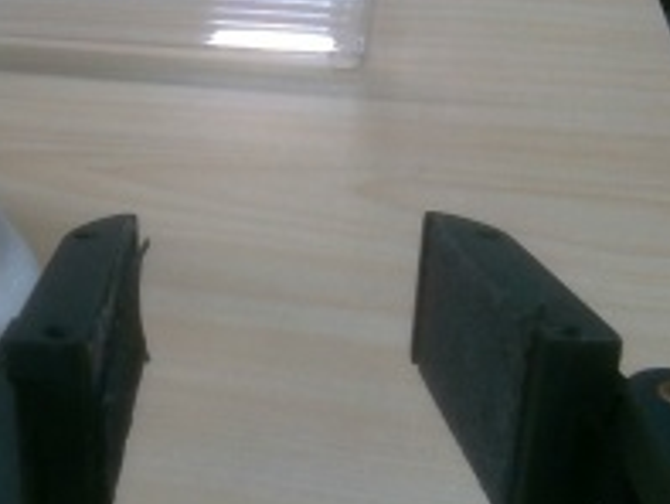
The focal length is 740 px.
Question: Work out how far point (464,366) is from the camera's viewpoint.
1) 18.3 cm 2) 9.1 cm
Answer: 2)

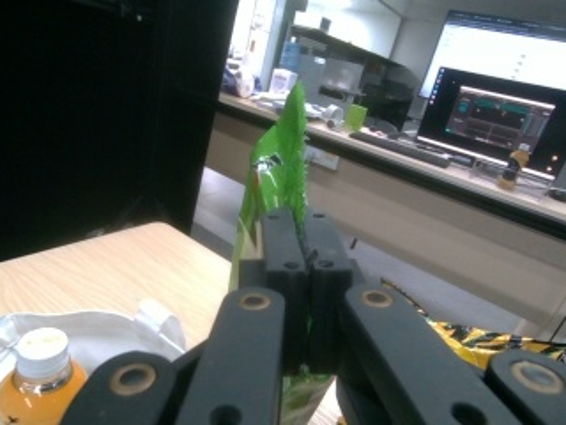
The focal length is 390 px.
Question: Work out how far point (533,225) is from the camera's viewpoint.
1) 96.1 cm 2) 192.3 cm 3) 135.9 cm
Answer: 1)

